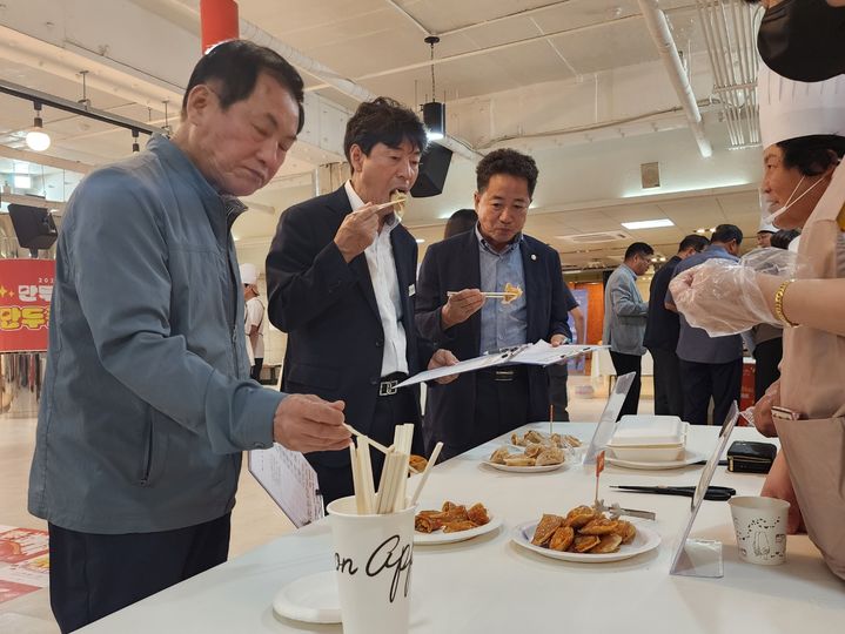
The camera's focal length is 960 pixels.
Q: What is the real-world size of the plate of fried dumplings at [585, 537] at its longest?
A: 0.22 m.
Q: Estimate the actual length of the white plate at [622, 553].
A: 0.21 m.
Q: how far between the dark trousers at [126, 567] and the white plate at [622, 553]
A: 0.76 m.
Q: The clear plastic glove at [721, 297] is how far from the plate of fried dumplings at [585, 537]?
A: 0.40 m.
Q: How far back from the lens is the dark trousers at [126, 567]?
A: 1.50 m.
